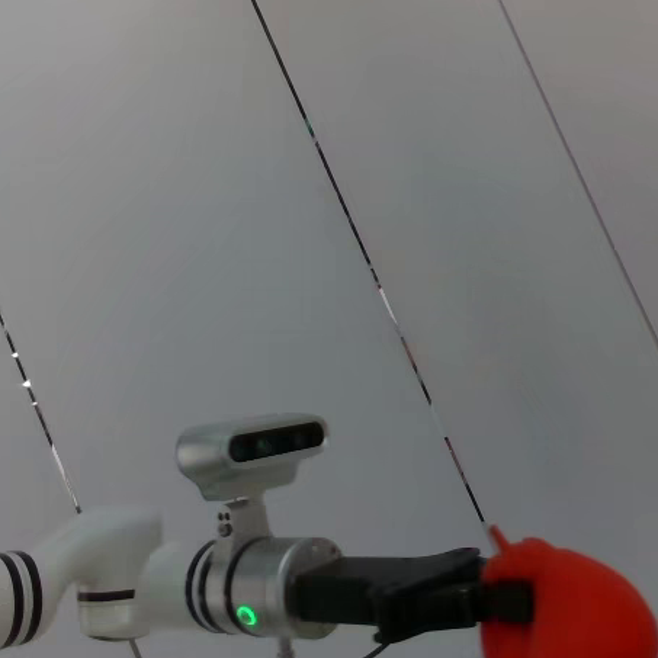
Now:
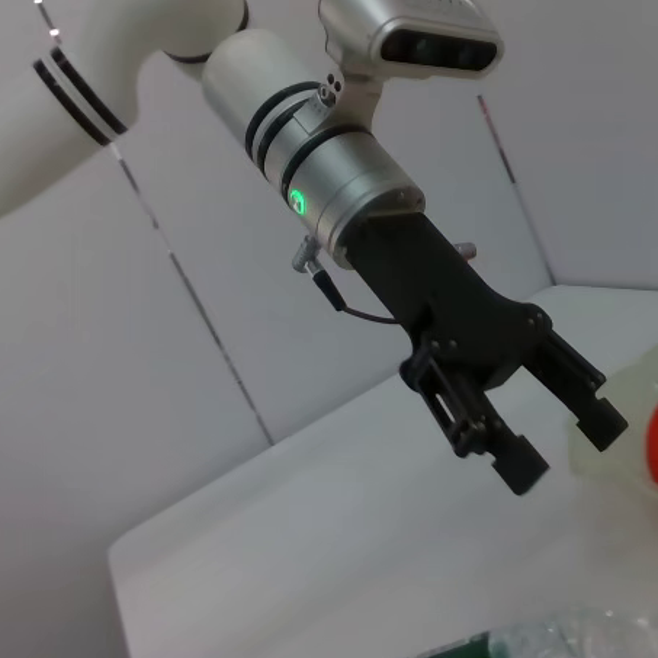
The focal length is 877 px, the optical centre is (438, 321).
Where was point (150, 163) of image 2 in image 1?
[106, 501]
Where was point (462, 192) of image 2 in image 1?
[430, 528]
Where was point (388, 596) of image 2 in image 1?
out of view
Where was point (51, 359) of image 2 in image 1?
out of view
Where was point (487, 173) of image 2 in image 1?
[455, 509]
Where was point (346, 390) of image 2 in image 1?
out of view
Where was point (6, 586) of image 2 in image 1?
out of view
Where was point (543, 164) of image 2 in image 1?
[513, 499]
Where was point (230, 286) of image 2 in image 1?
[176, 637]
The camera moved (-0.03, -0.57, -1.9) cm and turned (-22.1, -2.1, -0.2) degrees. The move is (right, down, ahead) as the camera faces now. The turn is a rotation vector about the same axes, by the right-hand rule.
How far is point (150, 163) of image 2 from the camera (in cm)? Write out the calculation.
In image 1: (106, 501)
Lens distortion: small
Corrected for the turn = (106, 501) rotated by (22.1, 2.1, 0.2) degrees = (144, 157)
Disparity in x = 144 - 150 = -6 px, too small to triangulate
Estimated depth ≈ 93.9 cm
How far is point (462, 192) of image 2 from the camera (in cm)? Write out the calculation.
In image 1: (430, 528)
Lens distortion: small
Corrected for the turn = (430, 528) rotated by (22.1, 2.1, 0.2) degrees = (462, 185)
Disparity in y = 185 - 192 = -7 px, too small to triangulate
Estimated depth ≈ 106.9 cm
